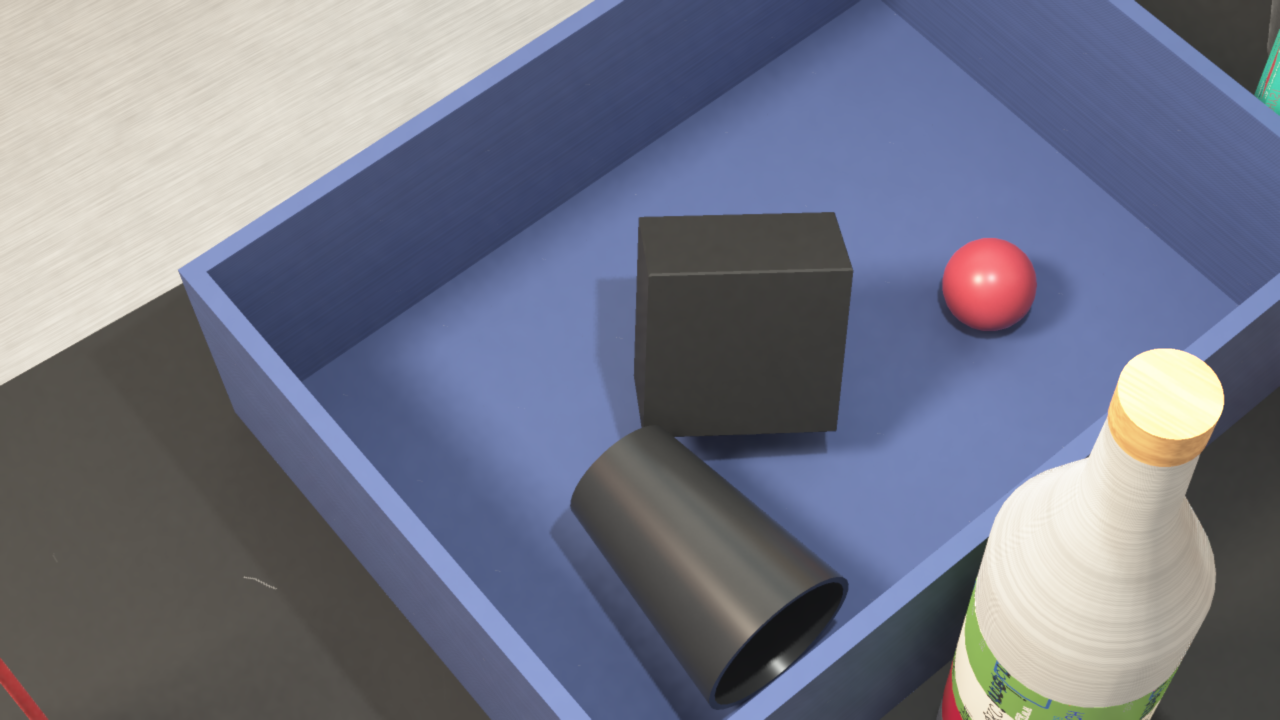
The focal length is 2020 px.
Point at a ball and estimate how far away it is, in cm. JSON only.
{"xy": [989, 284], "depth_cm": 90.6}
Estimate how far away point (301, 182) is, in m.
1.881
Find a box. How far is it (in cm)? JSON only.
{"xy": [741, 323], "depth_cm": 84.1}
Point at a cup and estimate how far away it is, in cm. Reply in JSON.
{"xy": [706, 565], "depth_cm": 80.5}
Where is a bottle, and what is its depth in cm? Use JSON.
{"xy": [1097, 565], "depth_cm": 63.6}
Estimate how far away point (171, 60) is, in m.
1.959
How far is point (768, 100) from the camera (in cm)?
101.1
